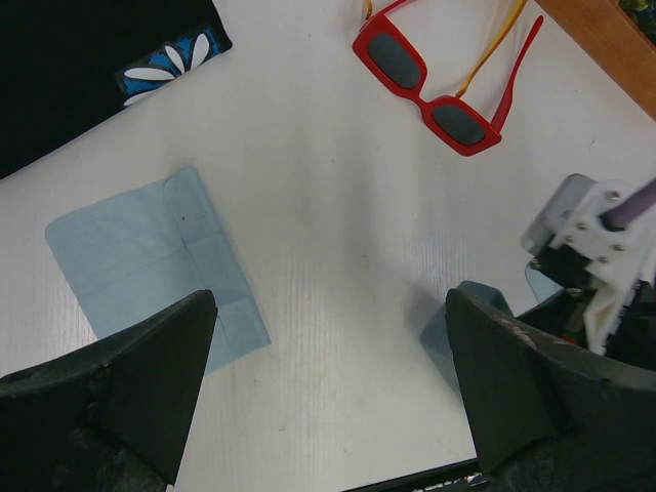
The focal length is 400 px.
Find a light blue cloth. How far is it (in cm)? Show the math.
Location: (135, 251)
Endpoints: (87, 316), (231, 252)
Apparent size = sqrt((231 - 87)^2 + (316 - 252)^2) = 158 px
Physical size ≈ 10.1 cm
Depth = focal length * physical size / apparent size = 400 * 10.1 / 158 = 25.6 cm
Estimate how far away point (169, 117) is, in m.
0.28
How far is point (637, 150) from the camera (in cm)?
45.2
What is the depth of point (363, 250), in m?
0.33
